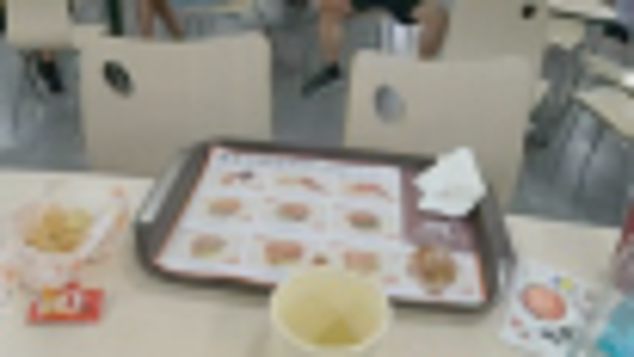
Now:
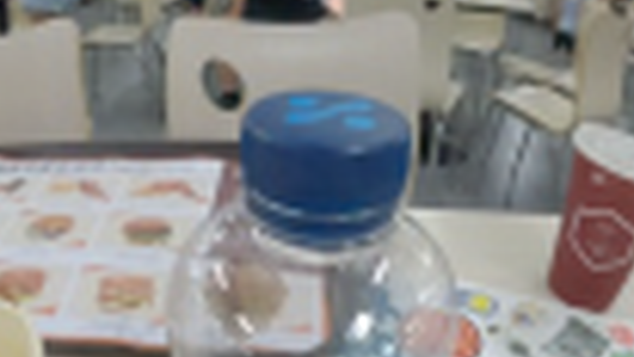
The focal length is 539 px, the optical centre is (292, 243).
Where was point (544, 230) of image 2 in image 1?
[608, 239]
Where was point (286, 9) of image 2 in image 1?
out of view
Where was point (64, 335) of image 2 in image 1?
hidden
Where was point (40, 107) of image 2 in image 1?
[232, 103]
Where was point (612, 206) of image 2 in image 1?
out of view
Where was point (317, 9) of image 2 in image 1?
out of view
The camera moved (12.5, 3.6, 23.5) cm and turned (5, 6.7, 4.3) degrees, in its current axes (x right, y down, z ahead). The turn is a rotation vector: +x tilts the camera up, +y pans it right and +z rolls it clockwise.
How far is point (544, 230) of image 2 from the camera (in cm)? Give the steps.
Match in image 1: (608, 239)
Lens distortion: too large to triangulate
Depth by eye ≈ 46.5 cm
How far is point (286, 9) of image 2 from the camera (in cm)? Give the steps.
Match in image 1: out of view, so can't triangulate
Depth by eye ≈ 234.1 cm
